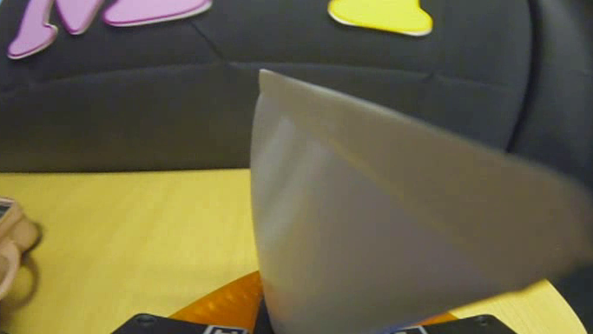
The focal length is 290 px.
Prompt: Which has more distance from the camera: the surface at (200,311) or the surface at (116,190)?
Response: the surface at (116,190)

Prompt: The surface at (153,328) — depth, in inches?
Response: 2.7 inches

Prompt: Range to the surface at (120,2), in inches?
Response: 9.9 inches

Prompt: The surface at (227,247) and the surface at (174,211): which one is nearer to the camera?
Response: the surface at (227,247)

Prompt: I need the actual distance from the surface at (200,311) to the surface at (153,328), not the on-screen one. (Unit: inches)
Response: 1.0 inches

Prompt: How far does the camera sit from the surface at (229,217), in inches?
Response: 13.0 inches

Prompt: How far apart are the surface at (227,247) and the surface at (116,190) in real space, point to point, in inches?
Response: 9.7 inches

